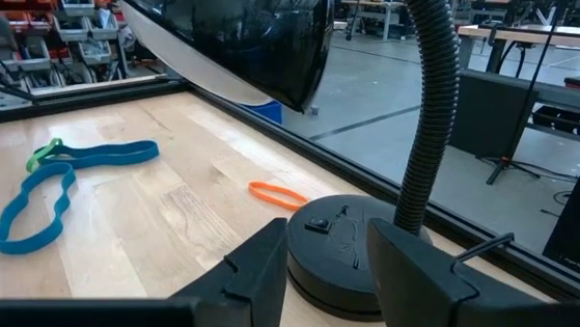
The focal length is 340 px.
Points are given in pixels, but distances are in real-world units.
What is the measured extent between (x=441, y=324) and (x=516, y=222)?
207.0 cm

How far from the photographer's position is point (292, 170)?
0.434m

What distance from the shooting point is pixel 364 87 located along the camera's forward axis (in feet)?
12.501

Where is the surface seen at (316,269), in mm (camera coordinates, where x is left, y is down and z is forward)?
(-20, 79, 248)

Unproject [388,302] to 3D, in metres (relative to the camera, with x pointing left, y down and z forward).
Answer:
(-0.026, 0.036, 0.086)

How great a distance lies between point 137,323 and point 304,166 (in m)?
0.413

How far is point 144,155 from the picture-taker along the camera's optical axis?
0.448 metres

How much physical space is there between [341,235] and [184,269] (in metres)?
0.137

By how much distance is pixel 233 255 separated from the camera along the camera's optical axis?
7.6 centimetres

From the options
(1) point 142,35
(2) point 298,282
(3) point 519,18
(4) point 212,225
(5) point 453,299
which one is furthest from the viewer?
(3) point 519,18

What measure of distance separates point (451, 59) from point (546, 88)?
2457 millimetres

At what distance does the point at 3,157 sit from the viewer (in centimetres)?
45.1

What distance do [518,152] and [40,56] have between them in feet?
10.392

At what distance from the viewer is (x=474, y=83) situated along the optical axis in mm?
2316

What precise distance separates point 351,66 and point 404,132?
2252 millimetres

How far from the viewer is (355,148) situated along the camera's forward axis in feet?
7.902

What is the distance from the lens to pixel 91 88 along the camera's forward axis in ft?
2.253

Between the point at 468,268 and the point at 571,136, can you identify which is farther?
the point at 571,136

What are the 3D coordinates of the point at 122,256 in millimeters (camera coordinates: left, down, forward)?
(147, 82, 293)

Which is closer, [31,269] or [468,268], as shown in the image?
[468,268]

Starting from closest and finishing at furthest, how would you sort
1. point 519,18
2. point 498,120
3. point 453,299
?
point 453,299 → point 498,120 → point 519,18

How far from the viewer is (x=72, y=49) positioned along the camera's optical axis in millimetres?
1902

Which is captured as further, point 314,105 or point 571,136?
point 314,105
